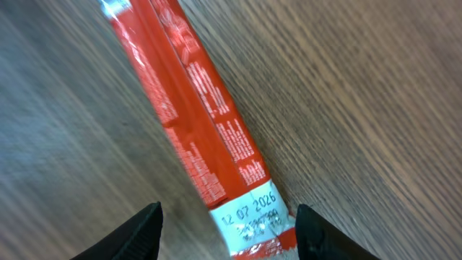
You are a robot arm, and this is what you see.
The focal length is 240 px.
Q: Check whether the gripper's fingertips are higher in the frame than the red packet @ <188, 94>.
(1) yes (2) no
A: 2
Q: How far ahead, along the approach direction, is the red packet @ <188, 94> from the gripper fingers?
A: 0.017 metres
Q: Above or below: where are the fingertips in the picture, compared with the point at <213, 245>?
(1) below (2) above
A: 2
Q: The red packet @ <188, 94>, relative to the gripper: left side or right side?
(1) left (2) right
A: 1
